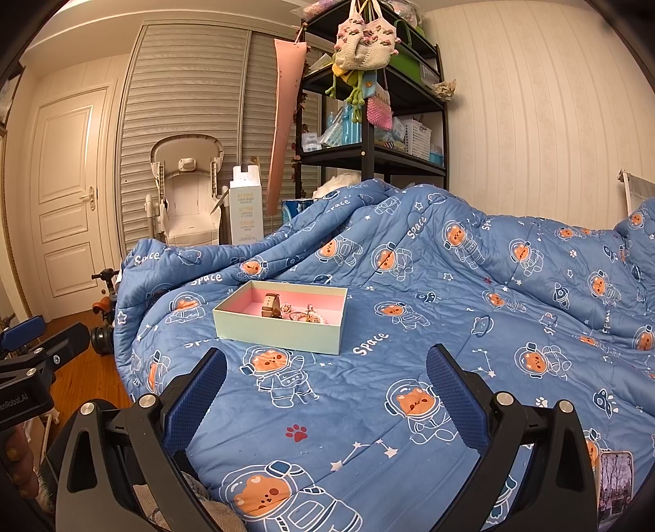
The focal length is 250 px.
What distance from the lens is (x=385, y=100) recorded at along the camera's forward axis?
81.7 cm

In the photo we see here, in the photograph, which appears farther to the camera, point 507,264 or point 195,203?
point 195,203

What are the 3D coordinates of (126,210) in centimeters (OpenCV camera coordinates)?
(-126.6, -41.2, 117.3)

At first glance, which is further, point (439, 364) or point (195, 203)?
point (195, 203)

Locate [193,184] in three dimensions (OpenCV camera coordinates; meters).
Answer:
(-0.857, -0.588, 1.370)

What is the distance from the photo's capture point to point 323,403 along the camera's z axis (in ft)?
0.839

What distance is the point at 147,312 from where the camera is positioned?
450 millimetres

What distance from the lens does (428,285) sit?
1.864ft

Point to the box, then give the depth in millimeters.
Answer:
[283,334], 351 millimeters

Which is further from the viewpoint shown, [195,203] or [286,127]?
[195,203]

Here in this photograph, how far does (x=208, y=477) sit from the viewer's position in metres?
0.152

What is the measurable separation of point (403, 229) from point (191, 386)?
1.968ft

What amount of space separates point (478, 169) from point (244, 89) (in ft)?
5.594

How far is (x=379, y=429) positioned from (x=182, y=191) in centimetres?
163.2

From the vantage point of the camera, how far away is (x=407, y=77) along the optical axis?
91.3 centimetres

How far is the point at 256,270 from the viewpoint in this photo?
600mm

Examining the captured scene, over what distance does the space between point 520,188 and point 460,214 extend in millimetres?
901

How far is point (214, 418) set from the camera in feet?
0.701
